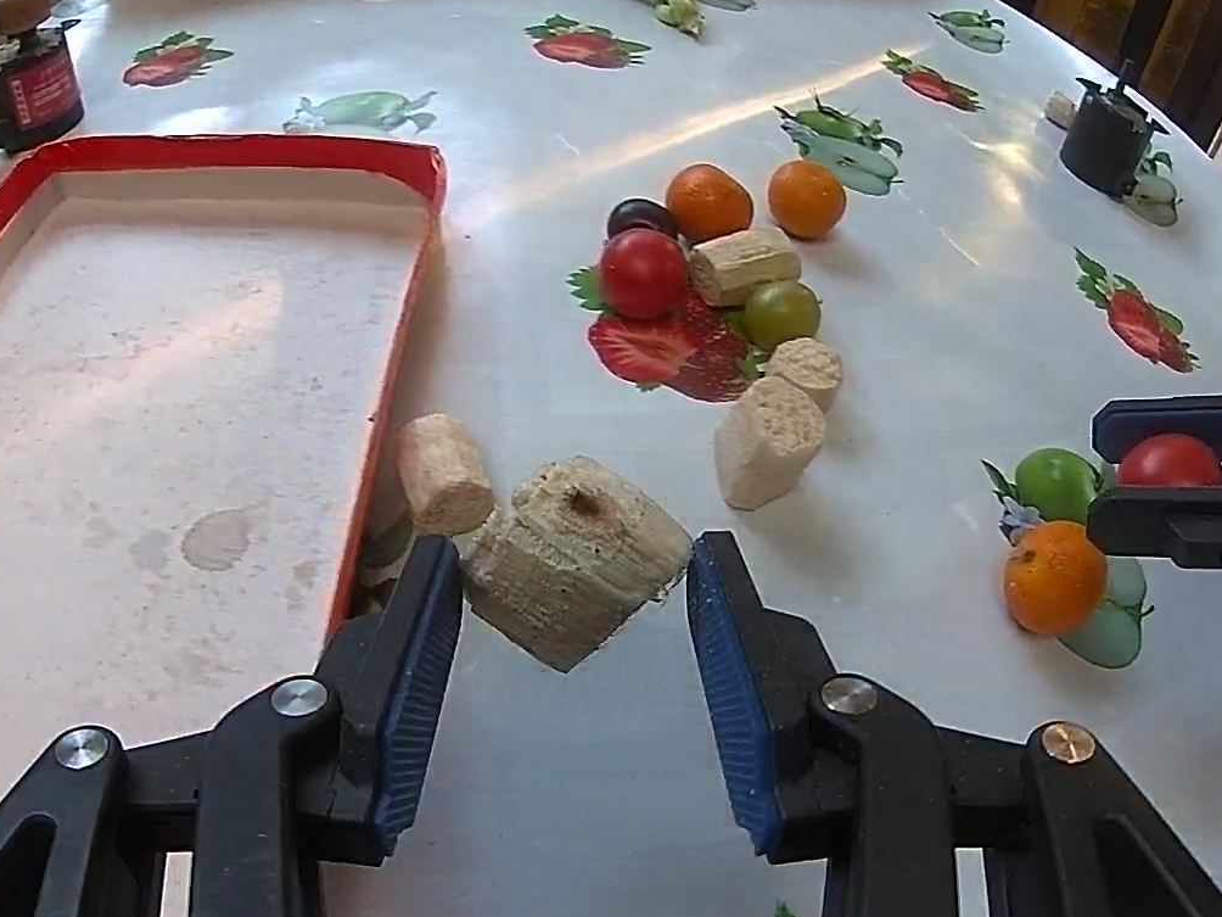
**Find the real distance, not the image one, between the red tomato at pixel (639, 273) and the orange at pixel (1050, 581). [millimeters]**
170

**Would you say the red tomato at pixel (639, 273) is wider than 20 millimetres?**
yes

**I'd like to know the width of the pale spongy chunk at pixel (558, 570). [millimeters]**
31

